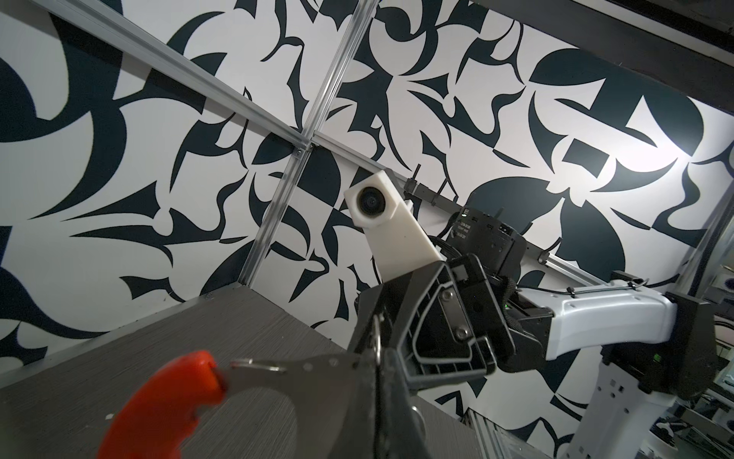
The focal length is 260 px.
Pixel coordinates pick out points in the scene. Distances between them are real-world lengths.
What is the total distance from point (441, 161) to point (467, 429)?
25.26 inches

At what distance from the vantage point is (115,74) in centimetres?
30.4

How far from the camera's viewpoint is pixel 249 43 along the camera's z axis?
44.8 cm

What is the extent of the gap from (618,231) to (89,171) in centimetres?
103.8

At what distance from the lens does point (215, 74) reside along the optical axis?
416 millimetres

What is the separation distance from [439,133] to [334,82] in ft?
1.067

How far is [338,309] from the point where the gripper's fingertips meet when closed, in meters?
0.704

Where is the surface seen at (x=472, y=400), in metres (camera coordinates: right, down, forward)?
(0.267, 0.474, 0.717)

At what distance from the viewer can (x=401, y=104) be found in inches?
28.32

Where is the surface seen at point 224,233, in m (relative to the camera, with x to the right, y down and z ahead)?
(-0.371, 0.033, 0.623)

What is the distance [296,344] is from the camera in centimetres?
60.8

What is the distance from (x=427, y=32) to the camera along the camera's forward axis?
70.5 cm

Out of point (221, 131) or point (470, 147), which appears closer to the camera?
point (221, 131)

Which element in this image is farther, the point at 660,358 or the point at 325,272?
the point at 325,272

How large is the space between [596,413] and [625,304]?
18.8cm

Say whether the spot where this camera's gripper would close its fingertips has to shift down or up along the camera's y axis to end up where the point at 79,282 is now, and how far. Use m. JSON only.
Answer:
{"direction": "down", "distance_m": 0.035}

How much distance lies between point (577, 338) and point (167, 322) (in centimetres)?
65.4

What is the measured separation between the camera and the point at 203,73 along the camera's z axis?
363mm

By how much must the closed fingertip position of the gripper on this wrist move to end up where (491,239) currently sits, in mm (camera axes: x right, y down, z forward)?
(105, -34, 140)

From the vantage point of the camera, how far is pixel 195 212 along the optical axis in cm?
51.2

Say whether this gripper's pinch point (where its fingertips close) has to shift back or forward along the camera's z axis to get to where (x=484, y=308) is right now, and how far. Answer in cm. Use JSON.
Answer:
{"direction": "forward", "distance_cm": 7.9}

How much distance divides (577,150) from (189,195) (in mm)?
898

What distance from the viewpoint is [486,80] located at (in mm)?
687

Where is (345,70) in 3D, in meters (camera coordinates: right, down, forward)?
(-0.091, -0.399, 0.737)

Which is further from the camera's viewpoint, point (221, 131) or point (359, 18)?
point (359, 18)

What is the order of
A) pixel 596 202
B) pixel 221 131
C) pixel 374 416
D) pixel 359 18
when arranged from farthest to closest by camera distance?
pixel 359 18, pixel 596 202, pixel 221 131, pixel 374 416

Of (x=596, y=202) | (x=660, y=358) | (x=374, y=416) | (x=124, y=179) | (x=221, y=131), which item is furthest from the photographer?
(x=596, y=202)
